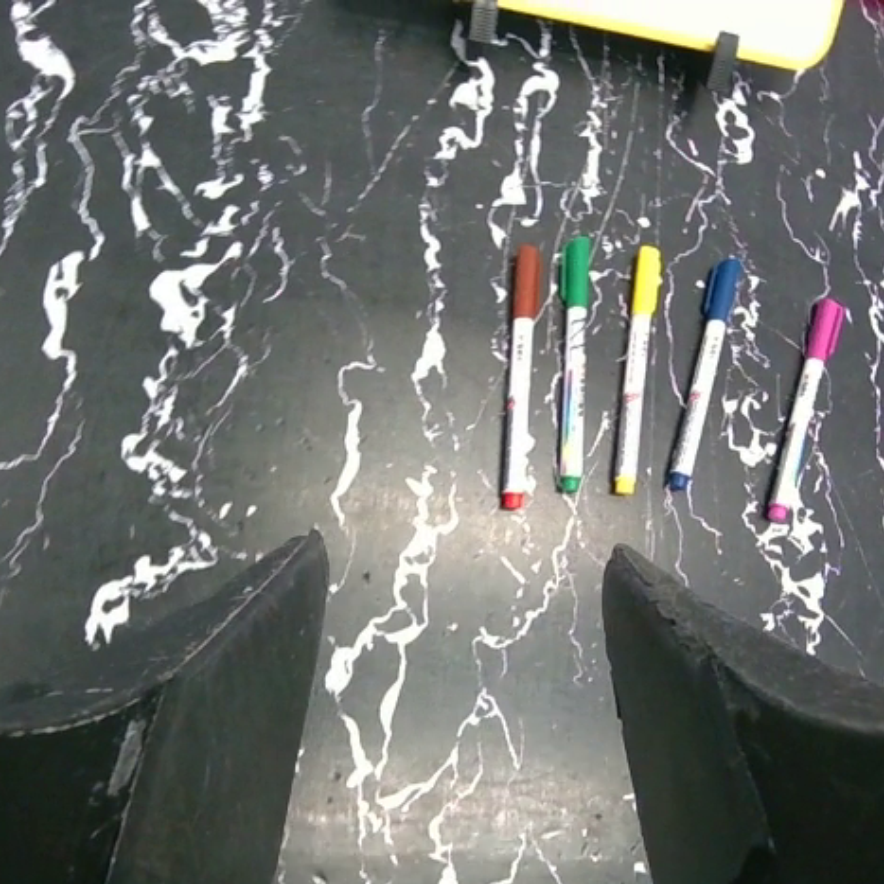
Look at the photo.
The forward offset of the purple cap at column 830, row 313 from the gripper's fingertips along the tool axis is 269 millimetres.
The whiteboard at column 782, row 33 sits 439 millimetres from the gripper's fingertips.
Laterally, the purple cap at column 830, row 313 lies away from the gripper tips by 214 millimetres right.
